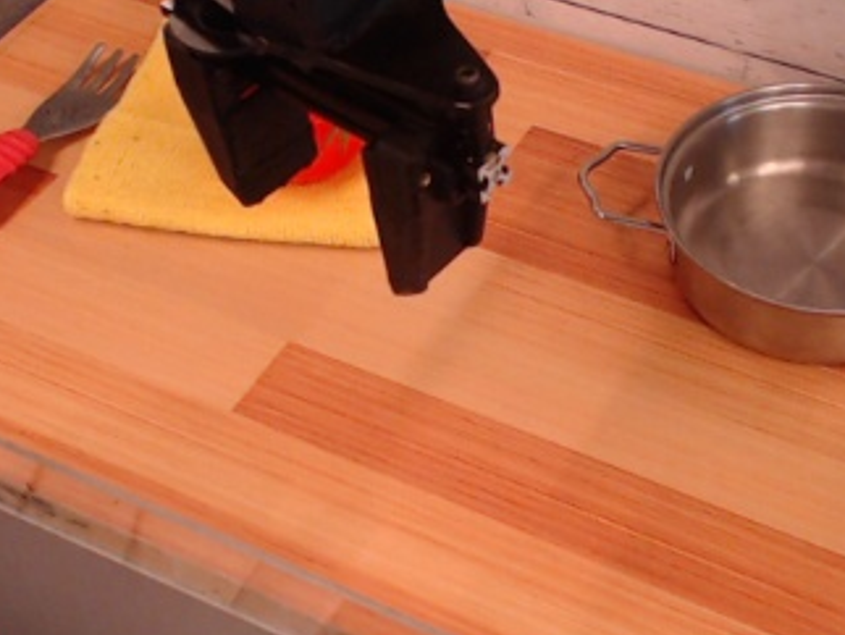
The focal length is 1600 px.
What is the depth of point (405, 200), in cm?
34.2
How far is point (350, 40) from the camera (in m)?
0.335
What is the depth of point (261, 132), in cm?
39.2
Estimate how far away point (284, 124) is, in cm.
39.8
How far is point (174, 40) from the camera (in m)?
0.367
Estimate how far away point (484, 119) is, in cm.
33.1
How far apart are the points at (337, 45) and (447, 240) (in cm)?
5.9
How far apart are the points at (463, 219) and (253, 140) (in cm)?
5.8
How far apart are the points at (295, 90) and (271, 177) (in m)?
0.045
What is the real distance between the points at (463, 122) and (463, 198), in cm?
4.3
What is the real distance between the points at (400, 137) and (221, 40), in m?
0.060
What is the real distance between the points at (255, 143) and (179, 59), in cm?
3.2
